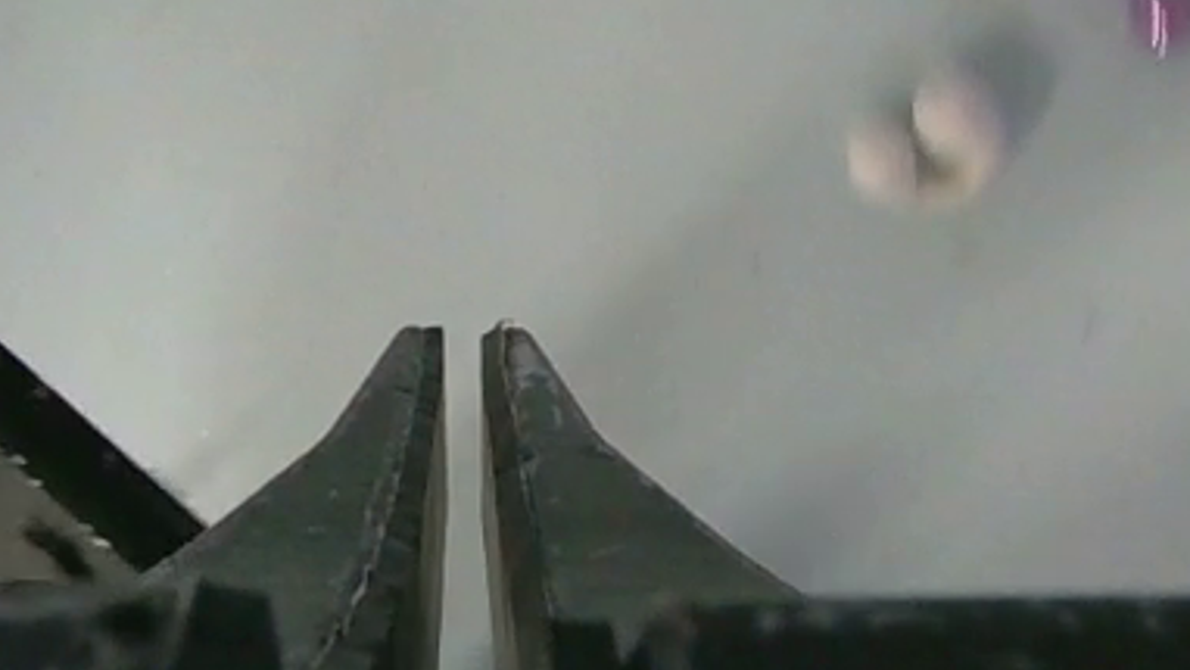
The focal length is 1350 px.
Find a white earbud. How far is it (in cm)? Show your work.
Pixel: (920, 160)
Edges: (861, 195), (998, 108)
Span in pixels = √((998 - 861)² + (195 - 108)²) = 162 px
Physical span ≈ 2.9 cm
Distance = focal length × physical span / span in pixels = 1350 × 2.9 / 162 = 24.2 cm
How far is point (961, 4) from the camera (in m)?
0.241
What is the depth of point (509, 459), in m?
0.105
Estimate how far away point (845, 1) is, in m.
0.246
